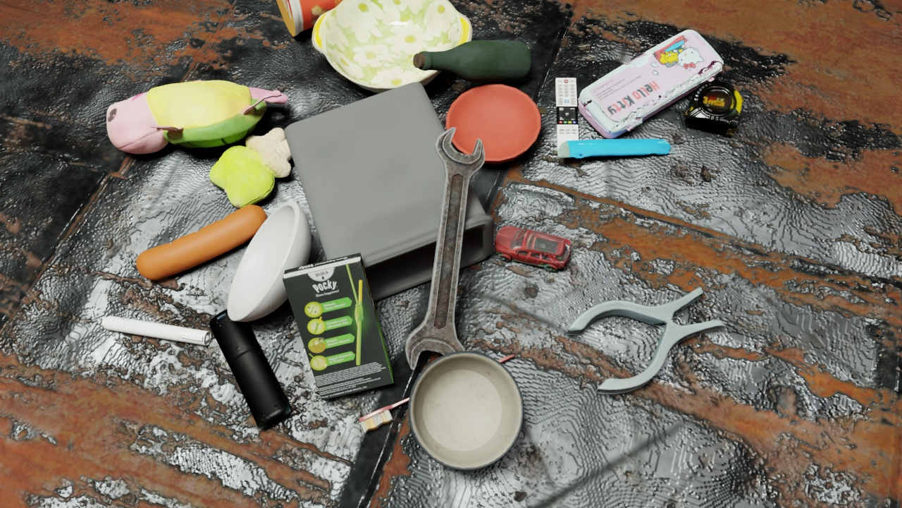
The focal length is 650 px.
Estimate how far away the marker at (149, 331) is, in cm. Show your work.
Opposite edges: (101, 321), (211, 338)
Actual size parallel to the image plane ≈ 13.0 cm
Size in pixels = √((211 - 101)² + (338 - 321)²) = 111 px
Depth = focal length · actual size / size in pixels = 650 · 13.0 / 111 = 76.1 cm
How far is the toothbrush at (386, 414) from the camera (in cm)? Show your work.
Opposite edges: (360, 426), (515, 355)
Actual size parallel to the image plane ≈ 18.7 cm
Size in pixels = √((515 - 360)² + (426 - 355)²) = 170 px
Depth = focal length · actual size / size in pixels = 650 · 18.7 / 170 = 71.5 cm
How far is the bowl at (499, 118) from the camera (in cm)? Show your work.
Opposite edges: (445, 123), (541, 123)
Actual size parallel to the image plane ≈ 12.5 cm
Size in pixels = 541 - 445 = 96 px
Depth = focal length · actual size / size in pixels = 650 · 12.5 / 96 = 84.6 cm
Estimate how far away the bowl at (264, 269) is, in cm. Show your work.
Opposite edges: (298, 204), (233, 321)
Actual size parallel to the image plane ≈ 15.3 cm
Size in pixels = √((298 - 233)² + (321 - 204)²) = 134 px
Depth = focal length · actual size / size in pixels = 650 · 15.3 / 134 = 74.2 cm
